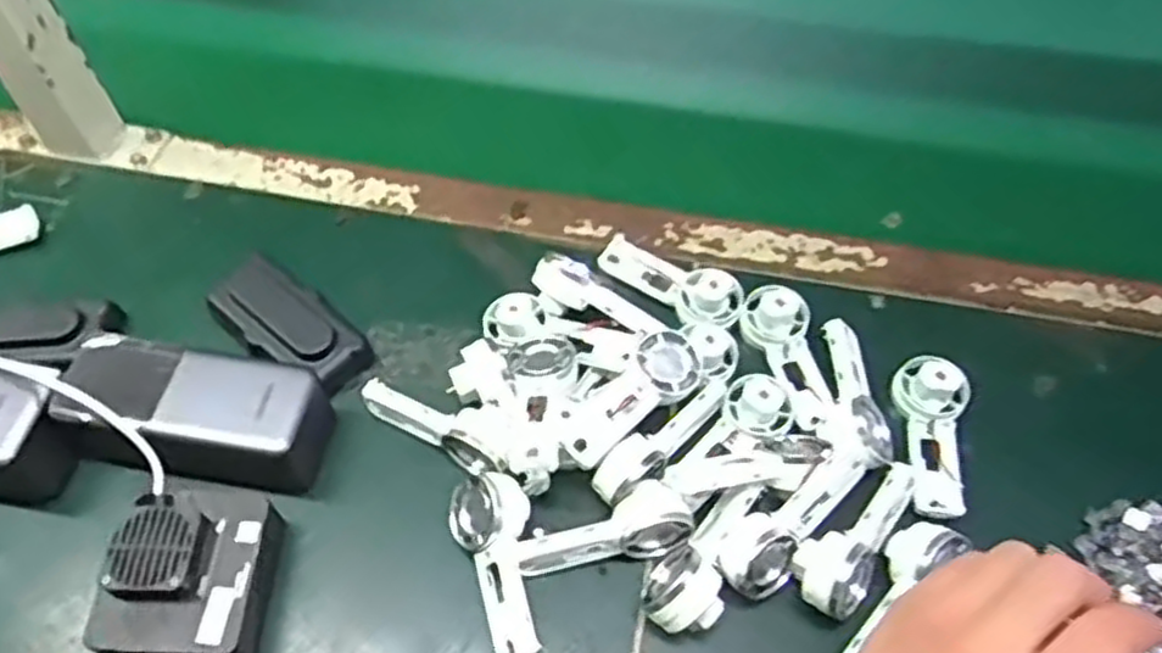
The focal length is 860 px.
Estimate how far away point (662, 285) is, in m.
0.525
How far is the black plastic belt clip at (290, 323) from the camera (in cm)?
52.1
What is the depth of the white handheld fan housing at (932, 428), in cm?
48.2
